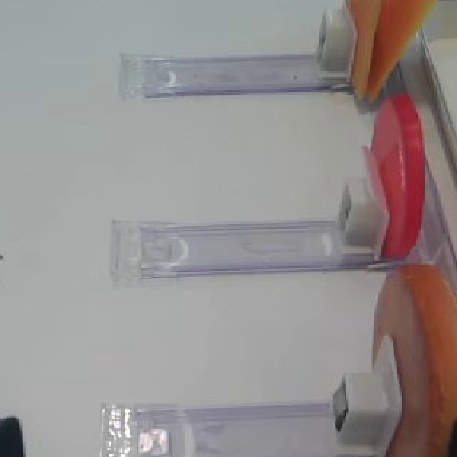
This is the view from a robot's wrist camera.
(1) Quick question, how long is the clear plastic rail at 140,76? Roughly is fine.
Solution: 6 inches.
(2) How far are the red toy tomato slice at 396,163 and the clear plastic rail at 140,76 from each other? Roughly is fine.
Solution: 8 inches or so.
